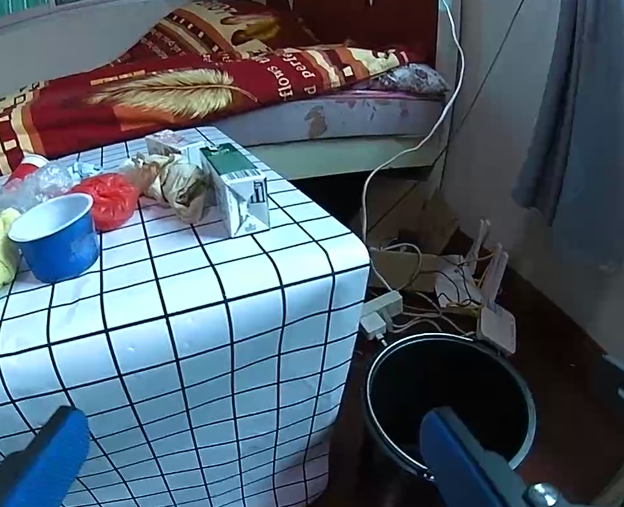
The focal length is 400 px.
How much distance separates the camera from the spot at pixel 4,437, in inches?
Approx. 8.6 in
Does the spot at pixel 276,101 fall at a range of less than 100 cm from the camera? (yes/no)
Yes
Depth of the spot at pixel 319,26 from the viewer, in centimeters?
Approx. 147.7 cm
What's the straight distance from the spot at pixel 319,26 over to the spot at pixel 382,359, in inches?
Approx. 57.9 in
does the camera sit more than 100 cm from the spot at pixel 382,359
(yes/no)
No
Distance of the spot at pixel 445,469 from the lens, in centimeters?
Approx. 9.3 cm
